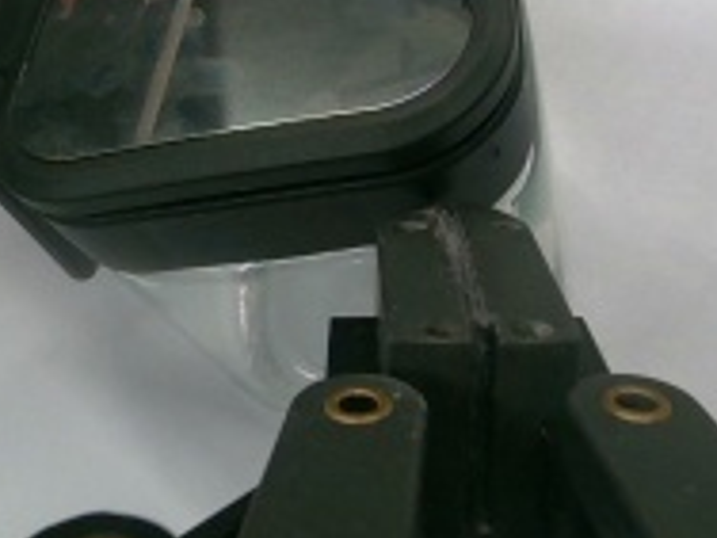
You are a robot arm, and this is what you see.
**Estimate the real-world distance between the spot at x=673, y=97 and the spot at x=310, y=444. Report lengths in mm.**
Approximately 157 mm.

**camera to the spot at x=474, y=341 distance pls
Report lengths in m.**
0.077 m, roughly.

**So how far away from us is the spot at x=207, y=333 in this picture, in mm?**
196 mm, roughly.

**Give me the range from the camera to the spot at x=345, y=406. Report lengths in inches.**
About 2.9 in from the camera.

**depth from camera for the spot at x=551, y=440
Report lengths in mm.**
Maybe 76 mm.

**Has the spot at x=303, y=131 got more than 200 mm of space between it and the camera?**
no

